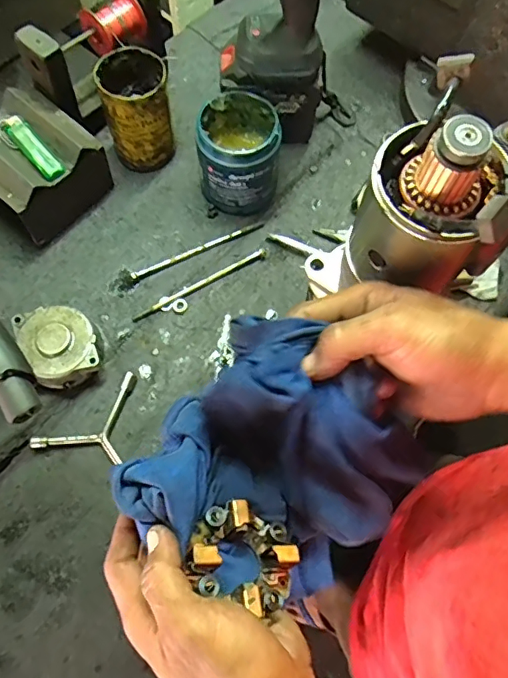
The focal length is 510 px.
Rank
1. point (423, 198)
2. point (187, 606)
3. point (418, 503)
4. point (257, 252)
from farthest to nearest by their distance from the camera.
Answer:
point (257, 252), point (418, 503), point (423, 198), point (187, 606)

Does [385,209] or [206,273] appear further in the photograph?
[206,273]

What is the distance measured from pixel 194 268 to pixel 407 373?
14.15 inches

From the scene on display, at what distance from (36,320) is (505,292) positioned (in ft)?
1.696

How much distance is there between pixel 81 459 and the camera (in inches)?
20.38

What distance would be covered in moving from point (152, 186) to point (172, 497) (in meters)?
0.447

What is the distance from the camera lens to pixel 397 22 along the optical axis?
0.651m

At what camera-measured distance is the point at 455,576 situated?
362 millimetres

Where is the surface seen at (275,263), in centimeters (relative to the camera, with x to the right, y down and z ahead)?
(2.6, -9.0, 60.6)

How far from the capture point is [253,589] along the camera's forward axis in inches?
11.63

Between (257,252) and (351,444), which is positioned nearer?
(351,444)

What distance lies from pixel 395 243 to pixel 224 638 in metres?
0.233

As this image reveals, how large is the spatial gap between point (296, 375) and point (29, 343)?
1.076 feet

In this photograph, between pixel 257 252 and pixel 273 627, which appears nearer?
pixel 273 627

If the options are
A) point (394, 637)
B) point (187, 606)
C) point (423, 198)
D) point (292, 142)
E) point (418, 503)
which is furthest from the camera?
point (292, 142)

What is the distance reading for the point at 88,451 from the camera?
520 millimetres

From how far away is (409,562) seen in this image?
1.454ft

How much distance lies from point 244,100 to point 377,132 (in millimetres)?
203

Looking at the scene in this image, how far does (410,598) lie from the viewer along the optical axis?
410 mm

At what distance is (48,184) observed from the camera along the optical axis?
0.536m

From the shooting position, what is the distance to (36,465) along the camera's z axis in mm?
511

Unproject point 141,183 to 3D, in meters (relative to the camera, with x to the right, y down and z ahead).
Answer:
(-0.141, -0.195, 0.638)

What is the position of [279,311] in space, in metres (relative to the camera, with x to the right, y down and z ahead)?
(0.030, -0.032, 0.585)
